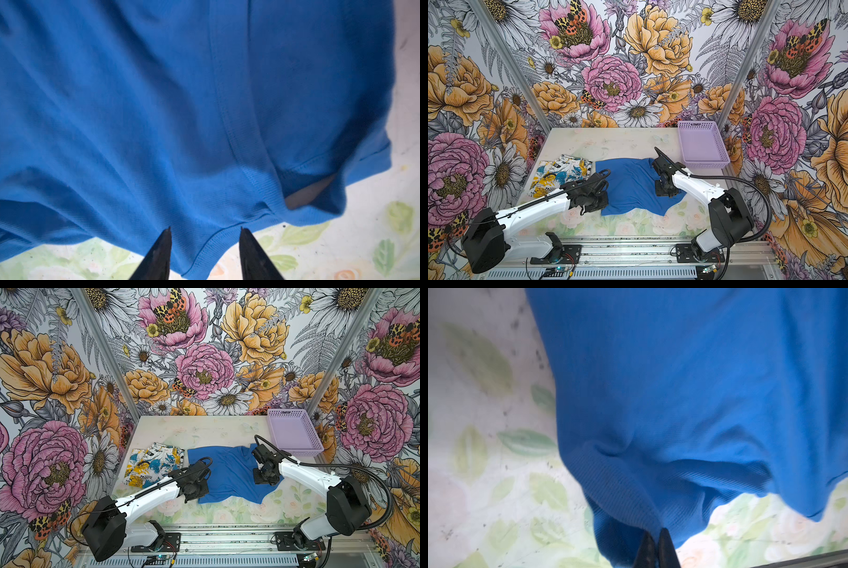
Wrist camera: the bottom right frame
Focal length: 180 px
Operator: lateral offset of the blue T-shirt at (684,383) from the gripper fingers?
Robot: right: 2.4 cm
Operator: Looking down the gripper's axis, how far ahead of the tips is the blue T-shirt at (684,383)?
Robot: approximately 8.9 cm
